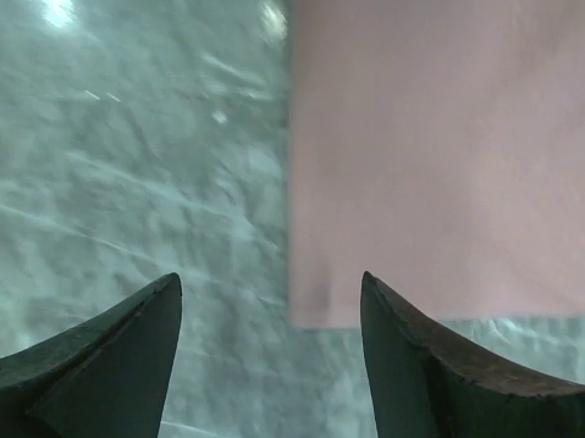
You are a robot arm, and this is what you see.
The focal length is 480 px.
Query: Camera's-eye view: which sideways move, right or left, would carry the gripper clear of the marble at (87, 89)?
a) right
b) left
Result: a
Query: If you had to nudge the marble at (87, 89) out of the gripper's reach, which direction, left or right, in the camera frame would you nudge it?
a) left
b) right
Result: a
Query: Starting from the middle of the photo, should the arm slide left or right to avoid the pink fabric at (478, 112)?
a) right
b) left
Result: b
